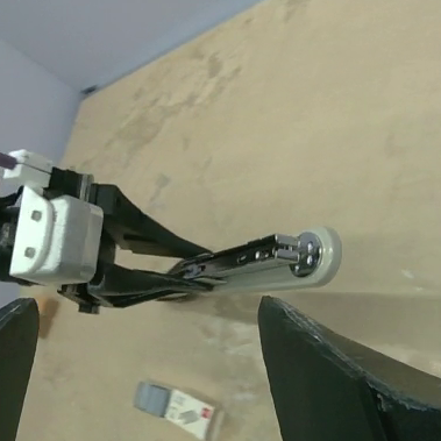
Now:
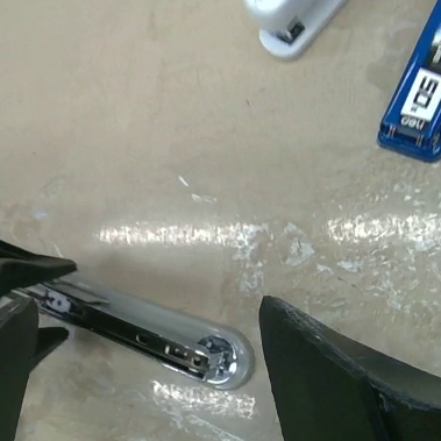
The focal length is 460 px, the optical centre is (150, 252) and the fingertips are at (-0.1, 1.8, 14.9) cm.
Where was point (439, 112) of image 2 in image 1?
out of view
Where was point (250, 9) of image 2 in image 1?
out of view
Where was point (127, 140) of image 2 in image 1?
[354, 236]
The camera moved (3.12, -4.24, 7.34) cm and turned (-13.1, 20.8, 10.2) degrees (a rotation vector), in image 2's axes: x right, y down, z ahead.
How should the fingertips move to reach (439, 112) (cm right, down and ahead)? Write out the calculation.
In image 1: out of view, so can't triangulate
Depth ≈ 19.9 cm
Right of the camera ≈ 12.7 cm
Down from the camera ≈ -6.2 cm
Offset = (right, down, depth) − fingertips = (12.7, -6.2, 19.9) − (-0.1, 1.8, 14.9) = (12.8, -8.0, 5.0) cm
Would closing now pinch that exact spot? no
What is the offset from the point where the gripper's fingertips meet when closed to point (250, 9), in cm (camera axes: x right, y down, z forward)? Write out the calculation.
In image 1: out of view, so can't triangulate
Depth ≈ 23.4 cm
Right of the camera ≈ 5.2 cm
Down from the camera ≈ -12.5 cm
Offset = (right, down, depth) − fingertips = (5.2, -12.5, 23.4) − (-0.1, 1.8, 14.9) = (5.3, -14.3, 8.5) cm
Would closing now pinch that exact spot? no
